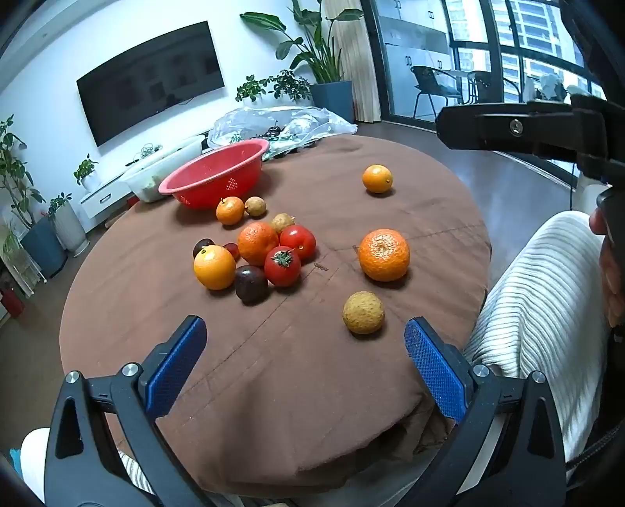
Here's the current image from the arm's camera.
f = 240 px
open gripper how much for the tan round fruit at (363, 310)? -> 27 millimeters
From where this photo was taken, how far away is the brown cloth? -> 122 millimeters
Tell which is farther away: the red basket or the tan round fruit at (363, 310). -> The red basket
